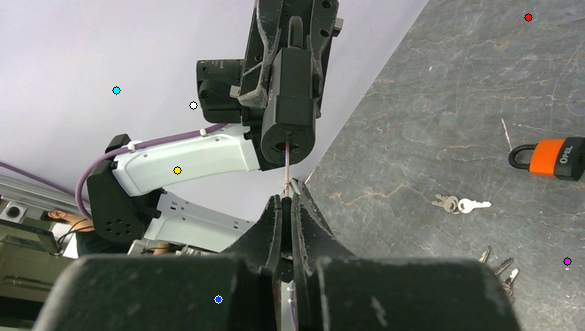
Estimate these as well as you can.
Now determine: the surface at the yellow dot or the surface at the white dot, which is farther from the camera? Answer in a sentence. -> My answer is the surface at the white dot.
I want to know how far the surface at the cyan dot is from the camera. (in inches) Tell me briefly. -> Somewhere near 25.5 in.
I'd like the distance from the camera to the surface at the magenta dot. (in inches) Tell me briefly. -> Close to 11.8 in.
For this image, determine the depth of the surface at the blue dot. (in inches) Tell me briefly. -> Approximately 1.2 in.
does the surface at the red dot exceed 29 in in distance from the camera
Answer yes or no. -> no
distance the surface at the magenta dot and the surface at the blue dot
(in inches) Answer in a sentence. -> I get 15.8 in.
